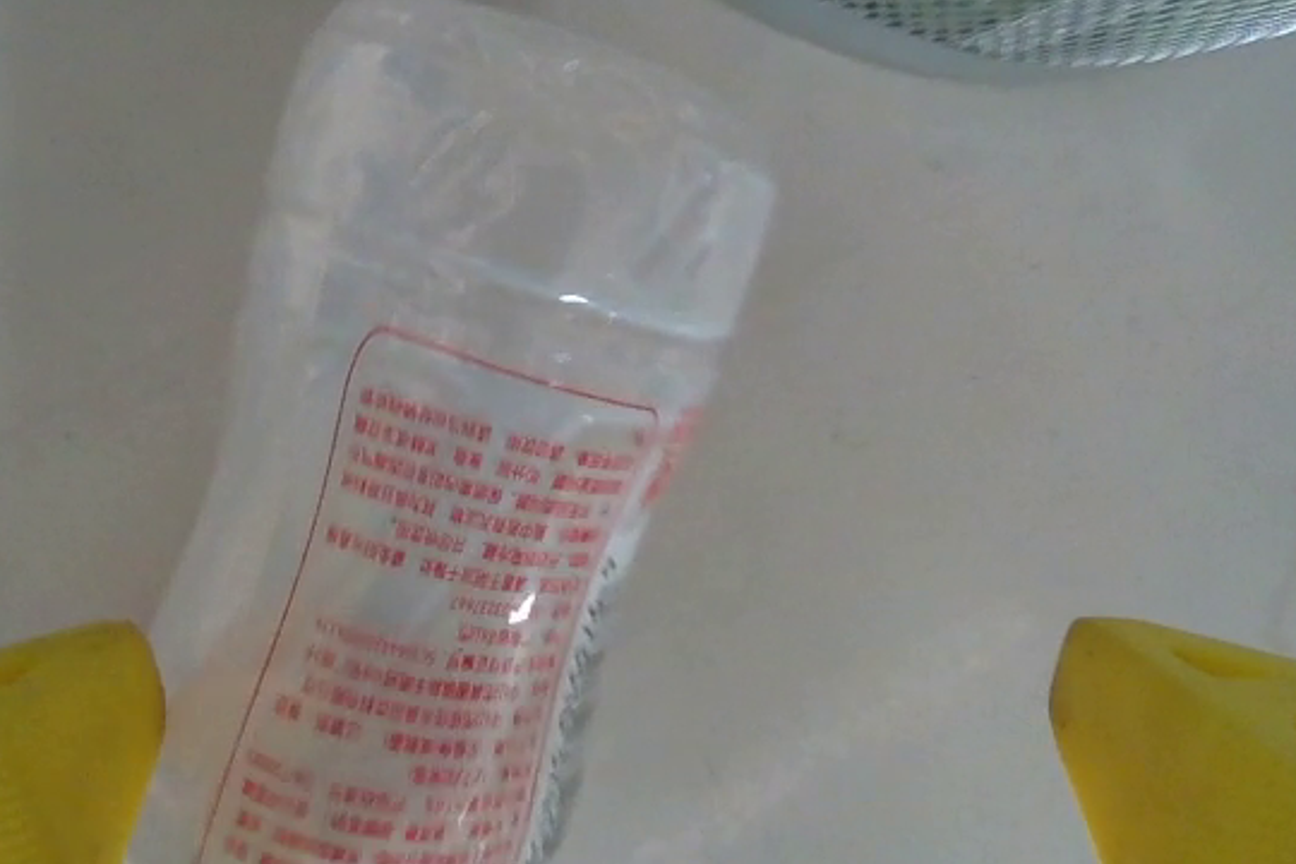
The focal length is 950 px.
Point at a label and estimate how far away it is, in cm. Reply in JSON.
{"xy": [399, 730], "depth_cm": 9.1}
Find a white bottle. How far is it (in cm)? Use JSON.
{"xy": [510, 236], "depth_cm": 8.8}
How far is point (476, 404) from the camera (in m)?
0.089
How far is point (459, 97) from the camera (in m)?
0.088
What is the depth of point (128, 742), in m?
0.089
